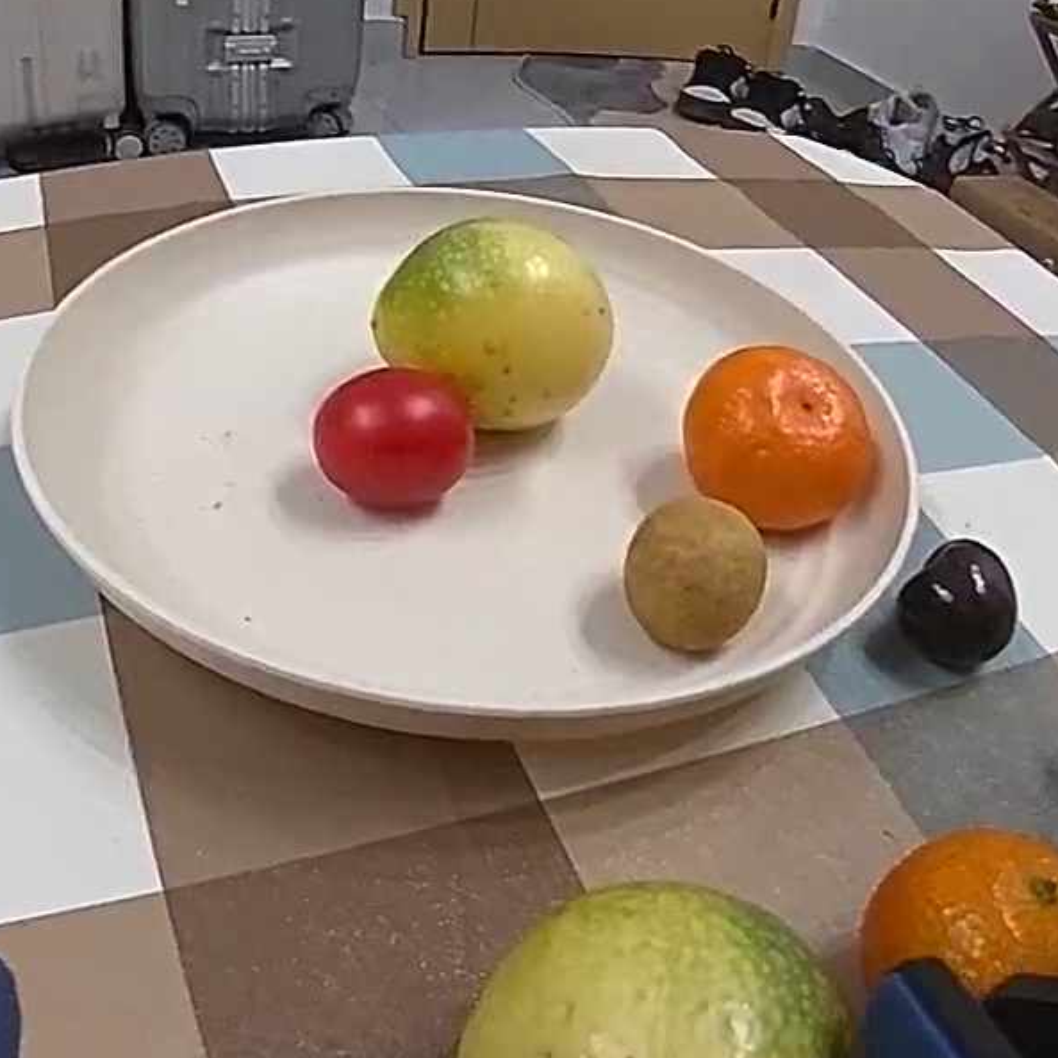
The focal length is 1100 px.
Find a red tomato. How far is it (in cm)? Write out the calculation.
Location: (391, 438)
Opposite edges: (311, 441), (475, 441)
Apparent size = 475 - 311 = 164 px
Actual size ≈ 3.3 cm
Depth = focal length * actual size / apparent size = 1100 * 3.3 / 164 = 22.1 cm
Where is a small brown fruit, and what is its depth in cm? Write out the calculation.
Location: (694, 577)
Opposite edges: (669, 651), (718, 504)
Apparent size = sqrt((718 - 669)^2 + (651 - 504)^2) = 155 px
Actual size ≈ 2.9 cm
Depth = focal length * actual size / apparent size = 1100 * 2.9 / 155 = 20.6 cm
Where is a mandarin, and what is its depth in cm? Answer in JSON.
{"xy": [780, 438], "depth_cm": 22.0}
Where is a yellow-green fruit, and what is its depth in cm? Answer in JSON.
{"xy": [495, 322], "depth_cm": 22.4}
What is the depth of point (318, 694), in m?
0.171
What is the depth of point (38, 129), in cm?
143.0
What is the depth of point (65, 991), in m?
0.156
